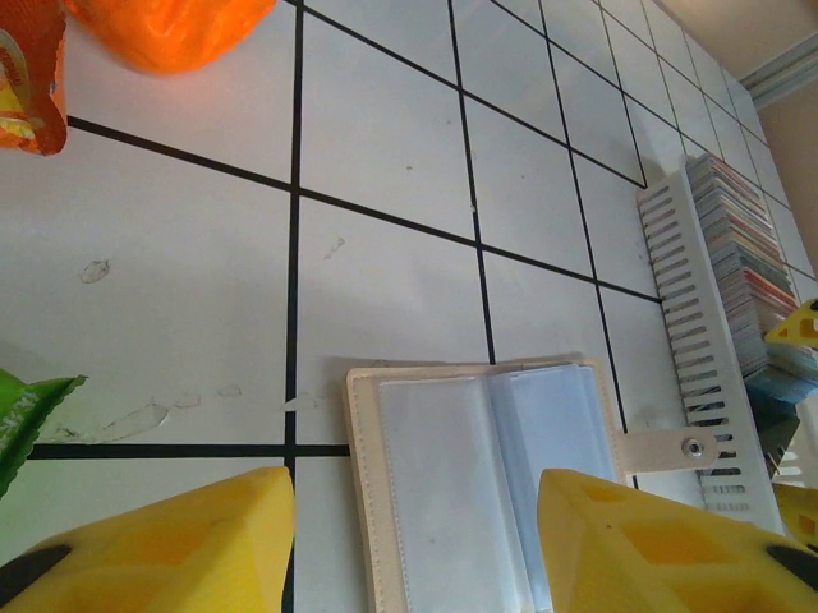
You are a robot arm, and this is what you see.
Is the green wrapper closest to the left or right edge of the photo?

left

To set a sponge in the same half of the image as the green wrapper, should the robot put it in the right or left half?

left

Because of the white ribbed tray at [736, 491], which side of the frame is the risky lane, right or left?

right

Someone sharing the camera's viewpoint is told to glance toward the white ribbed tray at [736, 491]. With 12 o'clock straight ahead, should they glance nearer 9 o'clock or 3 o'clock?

3 o'clock

